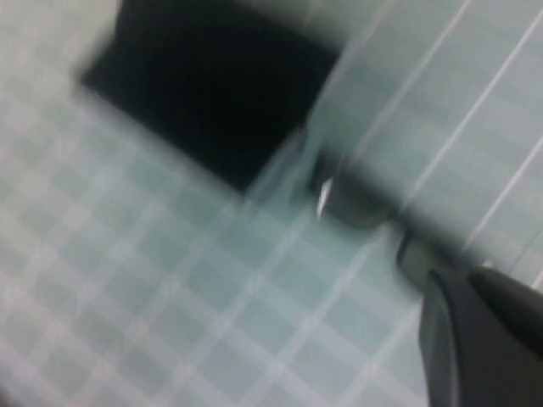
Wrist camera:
How far away from the viewer does point (79,328) sit, in inches? No need to be exact. Format: JSON -> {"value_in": 15}
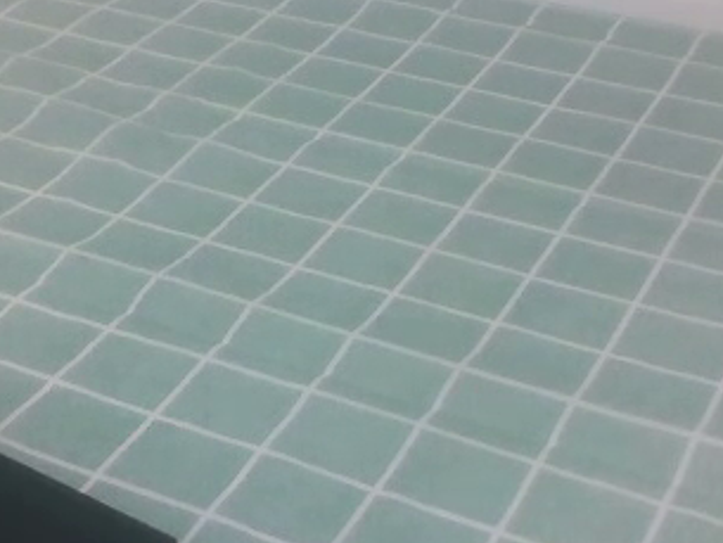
How far away from the viewer does point (321,537) sit, in inches? No need to be exact. Format: JSON -> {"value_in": 20}
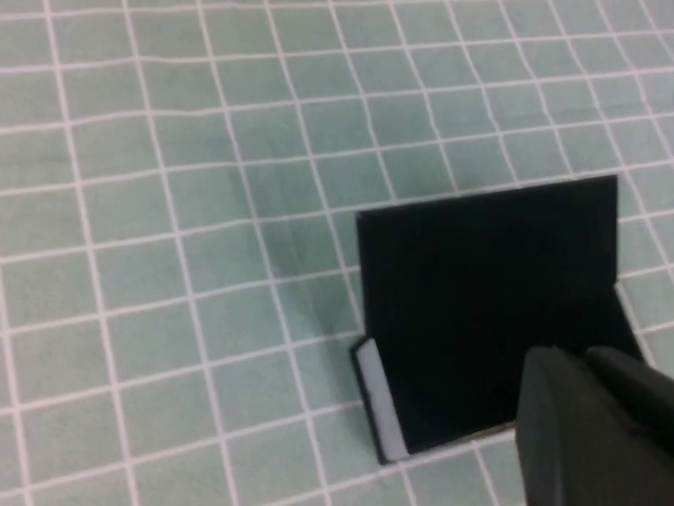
How far away from the viewer does point (229,388) sit, in inches? No need to be exact. Format: JSON -> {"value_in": 14}
